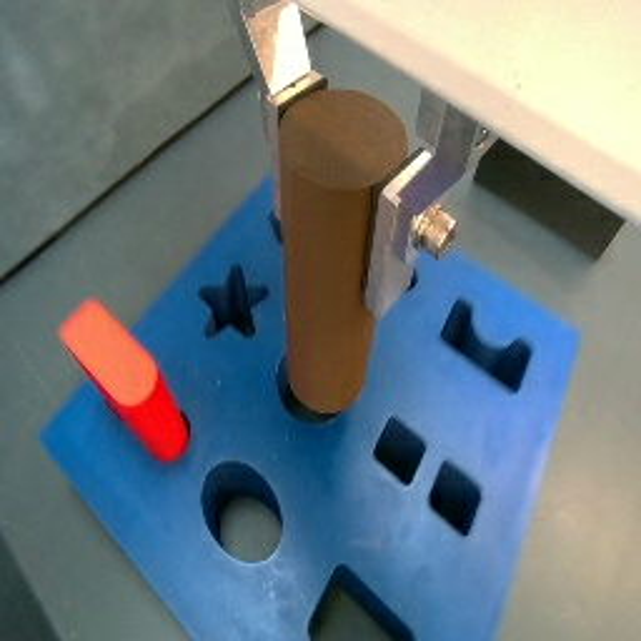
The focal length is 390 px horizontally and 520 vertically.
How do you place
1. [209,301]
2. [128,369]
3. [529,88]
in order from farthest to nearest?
1. [209,301]
2. [128,369]
3. [529,88]

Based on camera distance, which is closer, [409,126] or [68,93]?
[68,93]

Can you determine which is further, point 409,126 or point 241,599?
point 409,126

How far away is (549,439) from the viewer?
0.700 feet

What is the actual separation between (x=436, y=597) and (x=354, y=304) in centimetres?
11.5

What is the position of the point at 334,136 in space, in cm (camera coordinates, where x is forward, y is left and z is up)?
(11.9, -0.6, 4.2)

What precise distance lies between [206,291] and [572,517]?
256 mm

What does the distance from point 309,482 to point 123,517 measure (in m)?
0.09

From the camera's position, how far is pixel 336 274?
131mm

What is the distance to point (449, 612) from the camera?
17.7 centimetres

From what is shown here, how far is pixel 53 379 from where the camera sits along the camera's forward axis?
0.28 meters

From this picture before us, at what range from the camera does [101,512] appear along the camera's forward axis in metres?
0.20

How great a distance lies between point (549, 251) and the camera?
340 mm

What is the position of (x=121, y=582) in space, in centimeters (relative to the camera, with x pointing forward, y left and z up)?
(22.5, 11.1, -11.3)

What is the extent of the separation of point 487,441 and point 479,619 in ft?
0.22

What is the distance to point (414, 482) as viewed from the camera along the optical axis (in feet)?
0.66

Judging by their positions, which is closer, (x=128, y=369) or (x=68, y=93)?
(x=128, y=369)

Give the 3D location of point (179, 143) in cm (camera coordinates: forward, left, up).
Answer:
(39.4, 13.5, 13.6)

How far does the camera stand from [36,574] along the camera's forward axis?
0.744 feet

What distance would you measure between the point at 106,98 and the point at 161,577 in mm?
320

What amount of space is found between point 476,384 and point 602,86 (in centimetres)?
18.2

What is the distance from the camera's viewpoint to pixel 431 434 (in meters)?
0.21

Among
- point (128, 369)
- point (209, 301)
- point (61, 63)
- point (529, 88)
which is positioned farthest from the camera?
point (61, 63)
